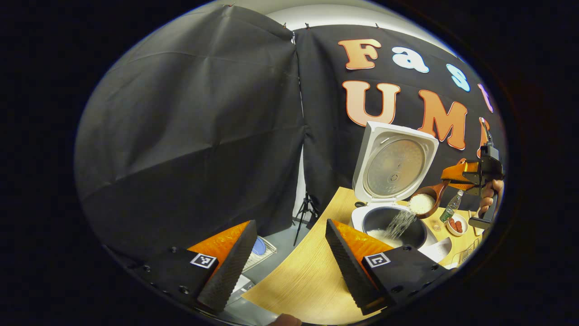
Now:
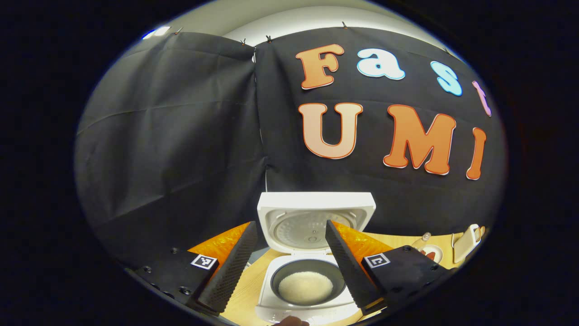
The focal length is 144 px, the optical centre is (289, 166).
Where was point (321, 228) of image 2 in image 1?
[404, 160]
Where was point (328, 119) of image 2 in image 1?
[370, 94]
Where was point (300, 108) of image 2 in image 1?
[344, 84]
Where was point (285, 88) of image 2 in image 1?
[327, 67]
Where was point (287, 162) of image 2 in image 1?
[327, 133]
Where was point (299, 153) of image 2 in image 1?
[337, 125]
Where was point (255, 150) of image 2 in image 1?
[296, 119]
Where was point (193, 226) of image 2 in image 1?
[233, 190]
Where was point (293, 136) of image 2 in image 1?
[334, 108]
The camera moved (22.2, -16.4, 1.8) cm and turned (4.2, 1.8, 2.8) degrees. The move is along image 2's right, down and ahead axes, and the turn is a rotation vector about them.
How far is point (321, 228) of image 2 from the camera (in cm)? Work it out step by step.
Match in image 1: (404, 160)
Lens distortion: too large to triangulate
Depth ≈ 28.7 cm
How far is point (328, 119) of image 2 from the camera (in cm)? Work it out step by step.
Match in image 1: (370, 94)
Lens distortion: too large to triangulate
Depth ≈ 64.9 cm
